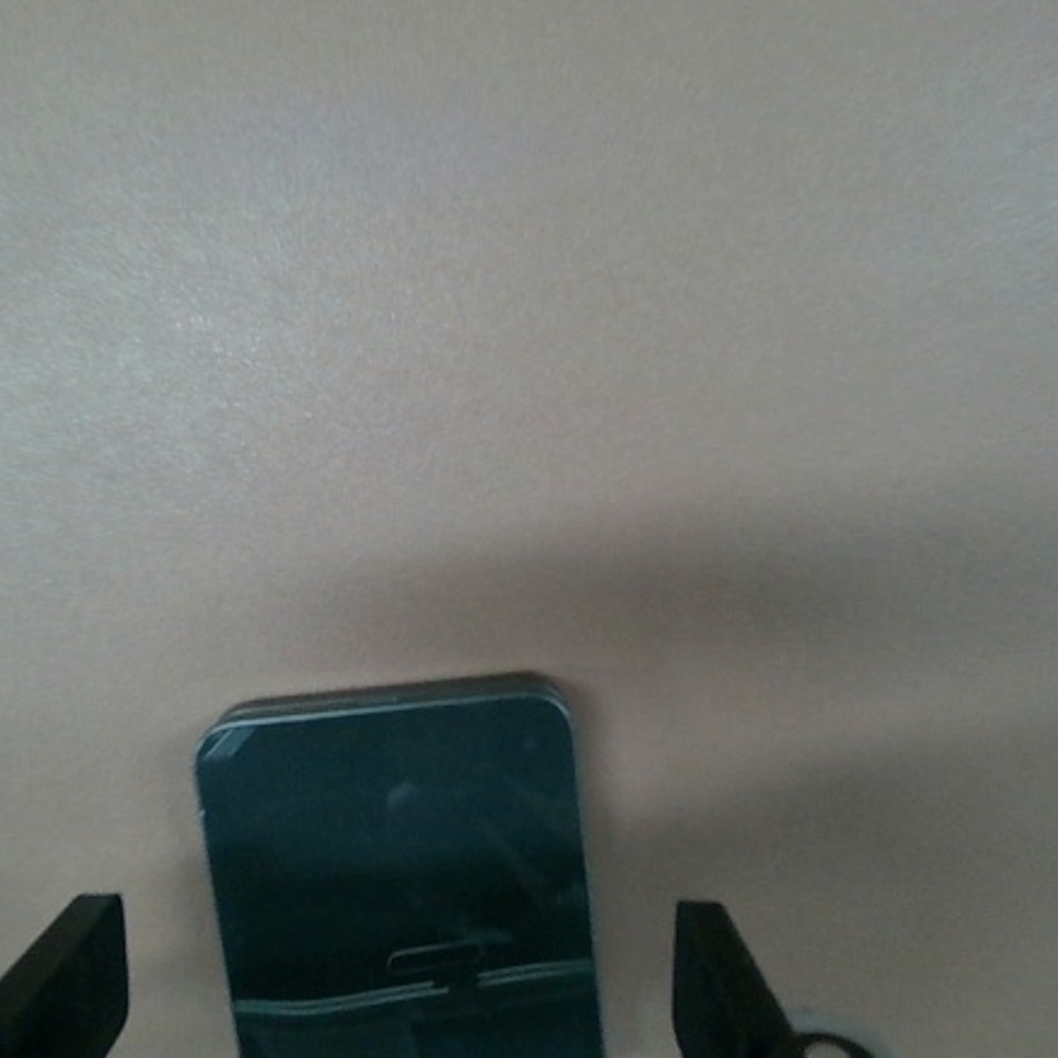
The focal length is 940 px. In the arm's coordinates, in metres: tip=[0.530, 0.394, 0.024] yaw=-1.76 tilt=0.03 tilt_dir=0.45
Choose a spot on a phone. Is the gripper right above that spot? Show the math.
Phone: at (402, 921)
Spot straight below the gripper: (413, 893)
Offset right in the picture ≈ -0.002 m
Offset up in the picture ≈ -0.005 m
Picture right, in the arm's axes = (cos(yaw), sin(yaw)) = (cos(-1.76), sin(-1.76)) = (-0.188, -0.982)
Picture up, in the arm's axes = (-sin(yaw), cos(yaw)) = (0.982, -0.188)
Move = offset right × picture right + offset up × picture up = -0.002 × (-0.188, -0.982) + (-0.005) × (0.982, -0.188) = (-0.005, 0.003) m
Target = tip + move = (0.530, 0.394) + (-0.005, 0.003) = (0.525, 0.397) m
Distance to move = √((-0.005)² + 0.003²) = 0.006 m
Lined up (within 0.02 m)? 0.006 < 0.02, so yes
